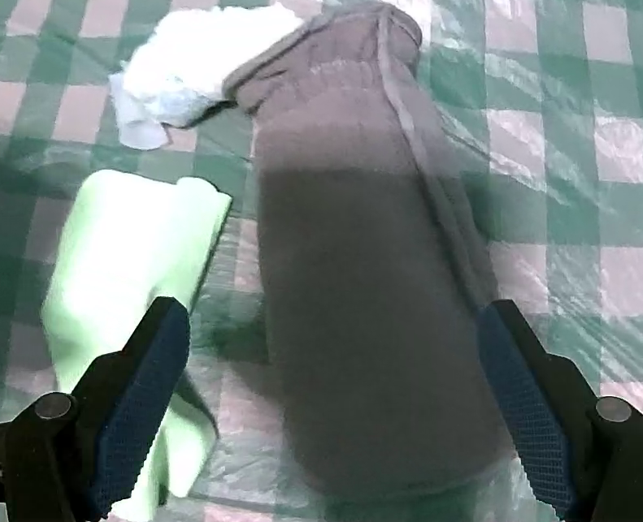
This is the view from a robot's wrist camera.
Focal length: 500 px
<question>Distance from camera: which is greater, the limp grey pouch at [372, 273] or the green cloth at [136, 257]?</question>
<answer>The green cloth is the farther one.</answer>
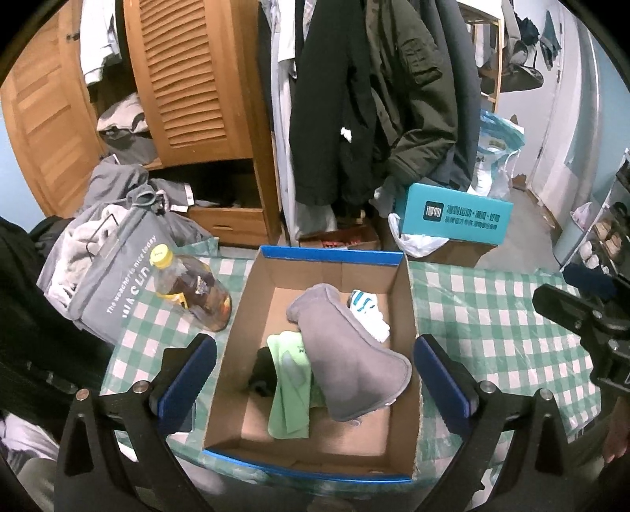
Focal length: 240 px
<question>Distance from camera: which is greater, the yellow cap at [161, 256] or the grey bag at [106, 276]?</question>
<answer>The grey bag is the farther one.</answer>
